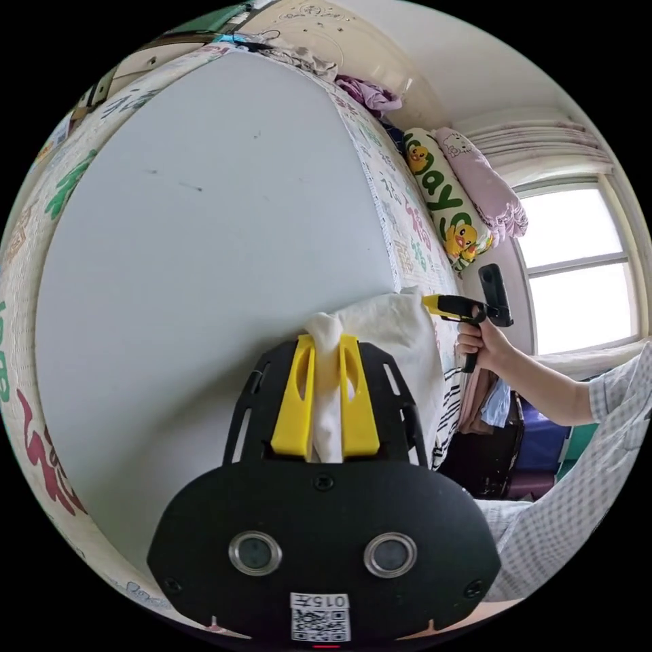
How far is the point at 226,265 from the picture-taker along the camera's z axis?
11.0 cm

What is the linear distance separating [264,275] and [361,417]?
111mm

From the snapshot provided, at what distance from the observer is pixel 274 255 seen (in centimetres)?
13.7

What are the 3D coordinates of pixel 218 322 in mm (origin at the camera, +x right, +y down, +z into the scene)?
(-65, -6, 103)

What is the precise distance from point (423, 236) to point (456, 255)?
50.5 centimetres

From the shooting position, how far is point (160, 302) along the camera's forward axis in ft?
0.264

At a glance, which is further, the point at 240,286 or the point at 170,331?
the point at 240,286

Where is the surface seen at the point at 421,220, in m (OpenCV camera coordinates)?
(0.331, -0.393, 0.555)

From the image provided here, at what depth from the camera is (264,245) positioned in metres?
0.132

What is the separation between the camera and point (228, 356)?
0.343 ft

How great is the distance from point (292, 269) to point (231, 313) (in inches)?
2.43

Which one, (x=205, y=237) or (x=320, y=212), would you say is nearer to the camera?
(x=205, y=237)

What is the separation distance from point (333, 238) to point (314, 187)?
2.81 inches

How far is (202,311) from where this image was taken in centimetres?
9.7

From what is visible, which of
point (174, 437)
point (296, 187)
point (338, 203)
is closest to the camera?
point (174, 437)

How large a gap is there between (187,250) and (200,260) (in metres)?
0.011

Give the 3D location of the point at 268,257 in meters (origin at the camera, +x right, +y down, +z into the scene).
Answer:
(-0.044, -0.057, 0.133)

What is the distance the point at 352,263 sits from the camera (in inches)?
8.12

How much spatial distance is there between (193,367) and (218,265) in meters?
0.064

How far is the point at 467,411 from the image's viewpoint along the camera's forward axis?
20.37 inches

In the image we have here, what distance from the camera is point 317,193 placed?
18.3 cm

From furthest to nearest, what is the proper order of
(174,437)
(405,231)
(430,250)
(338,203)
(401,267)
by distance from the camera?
1. (430,250)
2. (405,231)
3. (401,267)
4. (338,203)
5. (174,437)

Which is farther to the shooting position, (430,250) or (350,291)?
(430,250)
